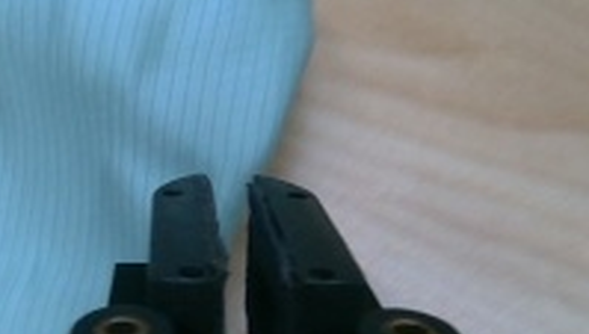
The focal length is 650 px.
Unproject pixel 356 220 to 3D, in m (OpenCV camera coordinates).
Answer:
(0.013, 0.012, 0.150)

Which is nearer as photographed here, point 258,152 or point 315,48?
point 258,152

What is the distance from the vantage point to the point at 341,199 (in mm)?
152

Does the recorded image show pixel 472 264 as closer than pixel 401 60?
Yes

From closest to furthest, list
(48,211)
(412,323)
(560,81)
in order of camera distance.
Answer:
1. (412,323)
2. (48,211)
3. (560,81)

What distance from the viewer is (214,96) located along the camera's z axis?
0.142 meters

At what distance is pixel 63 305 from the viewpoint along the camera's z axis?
11.9 centimetres

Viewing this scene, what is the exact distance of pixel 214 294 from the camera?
0.076 meters

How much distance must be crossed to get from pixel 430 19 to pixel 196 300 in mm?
131

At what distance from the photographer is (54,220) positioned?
0.131 meters

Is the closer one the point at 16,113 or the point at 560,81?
the point at 16,113

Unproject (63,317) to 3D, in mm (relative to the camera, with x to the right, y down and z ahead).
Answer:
(-44, 29, 117)

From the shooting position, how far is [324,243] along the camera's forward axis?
85mm

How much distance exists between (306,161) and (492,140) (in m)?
0.044

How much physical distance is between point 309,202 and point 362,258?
5.1cm

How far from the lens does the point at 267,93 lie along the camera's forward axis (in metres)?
0.150

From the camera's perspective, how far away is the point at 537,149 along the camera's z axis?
0.536ft

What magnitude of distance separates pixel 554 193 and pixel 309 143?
2.20 inches

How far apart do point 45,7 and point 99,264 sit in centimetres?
7.6

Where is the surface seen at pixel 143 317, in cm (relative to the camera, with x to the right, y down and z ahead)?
(-1.7, 1.7, 7.0)

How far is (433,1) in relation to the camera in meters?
0.187

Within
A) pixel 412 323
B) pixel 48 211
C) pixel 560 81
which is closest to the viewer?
pixel 412 323

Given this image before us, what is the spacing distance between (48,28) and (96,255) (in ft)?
0.221
